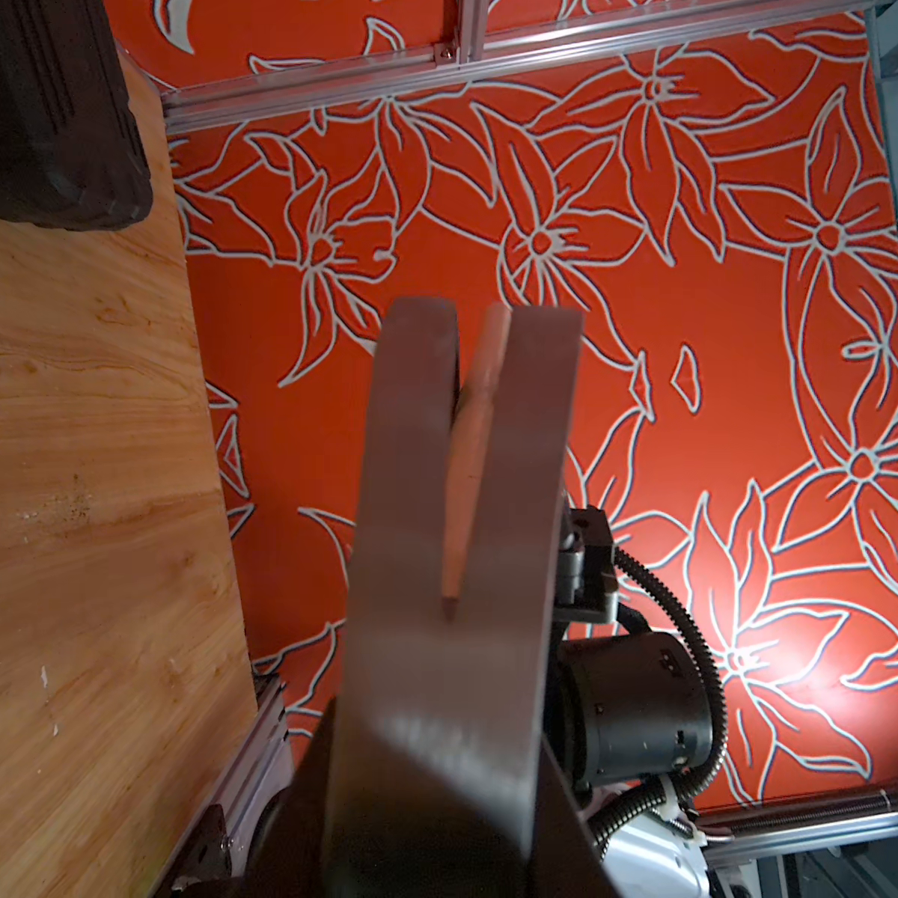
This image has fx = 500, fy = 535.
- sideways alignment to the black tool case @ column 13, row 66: left 24.5 cm
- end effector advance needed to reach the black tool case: 29.4 cm
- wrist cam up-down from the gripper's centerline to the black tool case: up 13.5 cm
